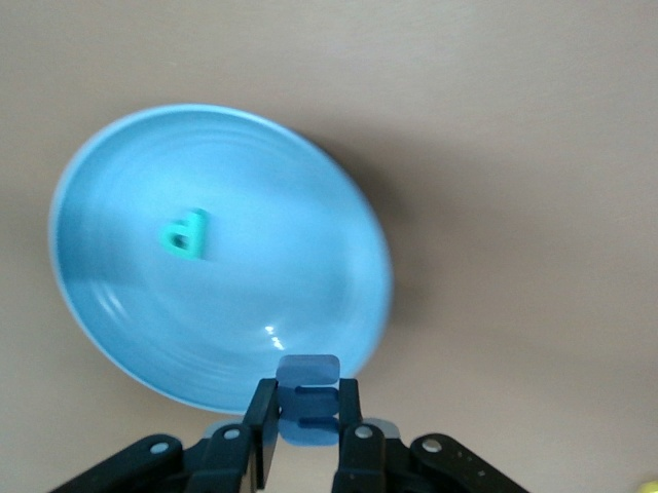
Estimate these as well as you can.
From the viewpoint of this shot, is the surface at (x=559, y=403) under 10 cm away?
Nope
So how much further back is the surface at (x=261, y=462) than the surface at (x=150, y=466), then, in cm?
The surface at (x=261, y=462) sits 2.6 cm further back.
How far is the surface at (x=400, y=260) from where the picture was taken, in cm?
The depth is 24.2 cm.
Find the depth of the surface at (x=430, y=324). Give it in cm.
The camera is 25.8 cm from the surface at (x=430, y=324).
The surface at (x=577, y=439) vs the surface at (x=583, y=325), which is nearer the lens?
The surface at (x=583, y=325).
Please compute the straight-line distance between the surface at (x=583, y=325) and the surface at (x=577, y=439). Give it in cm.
It's about 10.0 cm.
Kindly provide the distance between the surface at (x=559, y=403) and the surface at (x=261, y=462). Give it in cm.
About 23.8 cm apart.
